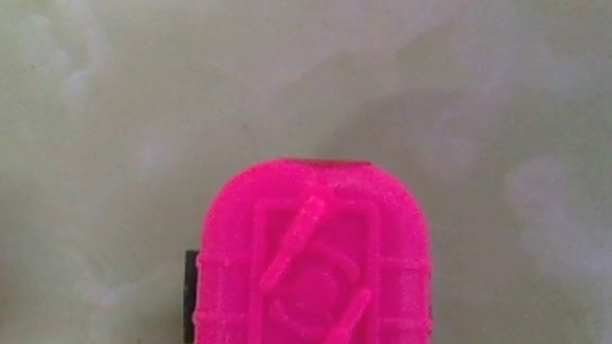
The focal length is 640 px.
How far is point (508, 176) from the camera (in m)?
0.098
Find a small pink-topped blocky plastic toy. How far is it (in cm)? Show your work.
Pixel: (311, 316)
Endpoints: (198, 298), (429, 298)
Size in the image = 429 − 198 = 231 px
Real size ≈ 2.5 cm
Distance = focal length × real size / size in the image = 640 × 2.5 / 231 = 6.9 cm
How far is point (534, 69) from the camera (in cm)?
9.9
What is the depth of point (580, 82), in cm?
9.9
